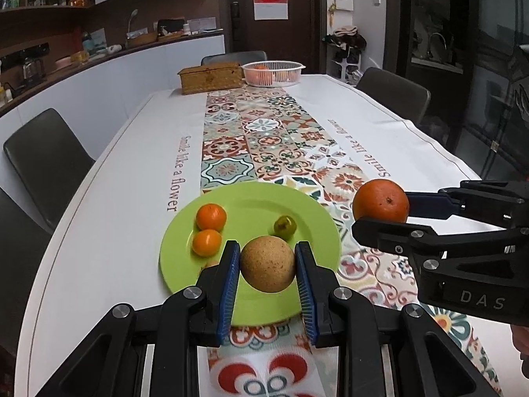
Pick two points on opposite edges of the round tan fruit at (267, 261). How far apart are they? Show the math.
True span ≈ 2.9 cm
Endpoints: (267, 235), (267, 293)
Span in pixels = 293 - 235 = 58 px
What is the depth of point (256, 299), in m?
0.232
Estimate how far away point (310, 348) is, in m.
0.194
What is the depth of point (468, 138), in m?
1.101
